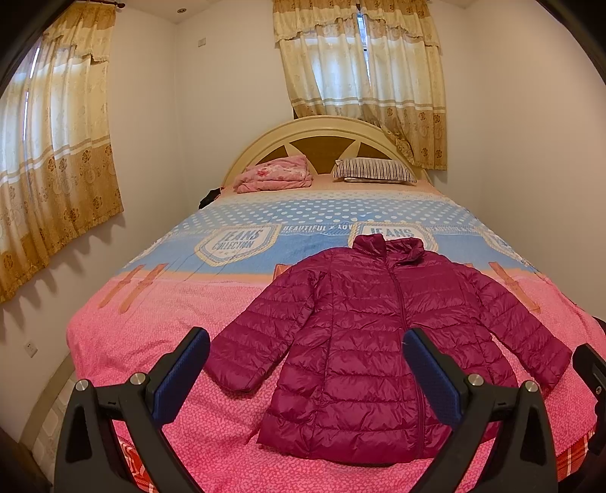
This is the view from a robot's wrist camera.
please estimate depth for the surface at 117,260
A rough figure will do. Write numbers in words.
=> one hundred thirty-four centimetres
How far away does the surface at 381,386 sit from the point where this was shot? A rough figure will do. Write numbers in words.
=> thirty-one centimetres
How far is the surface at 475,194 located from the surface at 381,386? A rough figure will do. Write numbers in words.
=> two hundred thirty-two centimetres
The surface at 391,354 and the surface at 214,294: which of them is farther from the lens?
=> the surface at 214,294
